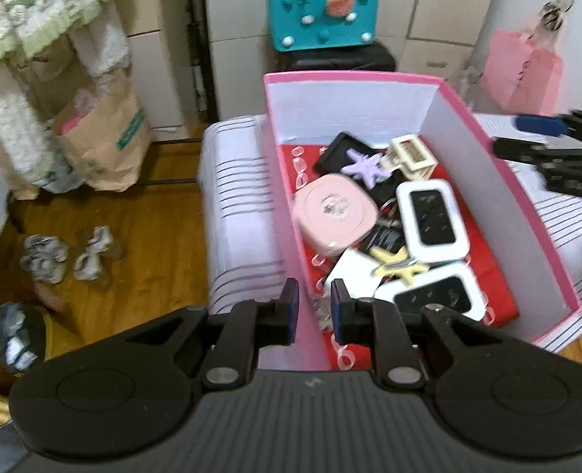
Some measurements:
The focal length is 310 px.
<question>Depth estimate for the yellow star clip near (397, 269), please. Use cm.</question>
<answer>25.4</answer>
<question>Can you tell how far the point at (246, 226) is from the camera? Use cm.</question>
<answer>30.5</answer>
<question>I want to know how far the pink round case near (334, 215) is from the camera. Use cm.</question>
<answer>28.2</answer>
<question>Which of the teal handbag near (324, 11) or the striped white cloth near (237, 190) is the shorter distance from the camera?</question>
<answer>striped white cloth</answer>
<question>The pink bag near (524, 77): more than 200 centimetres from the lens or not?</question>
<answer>No.</answer>
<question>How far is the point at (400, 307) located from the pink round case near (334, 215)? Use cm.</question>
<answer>10.2</answer>
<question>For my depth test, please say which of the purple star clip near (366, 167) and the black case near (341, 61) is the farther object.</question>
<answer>black case</answer>
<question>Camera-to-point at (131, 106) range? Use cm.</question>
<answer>89.4</answer>
